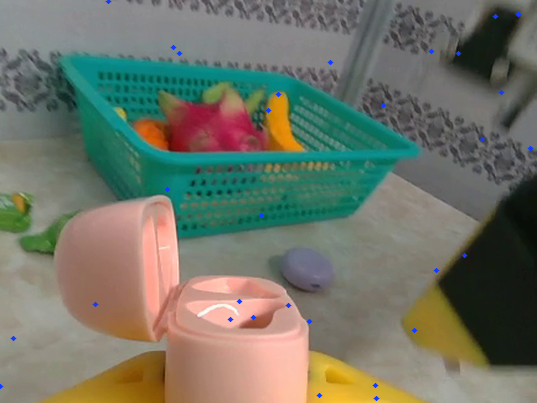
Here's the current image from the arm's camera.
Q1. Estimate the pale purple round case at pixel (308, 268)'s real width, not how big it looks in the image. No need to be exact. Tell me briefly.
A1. The breadth of the pale purple round case at pixel (308, 268) is about 50 millimeters.

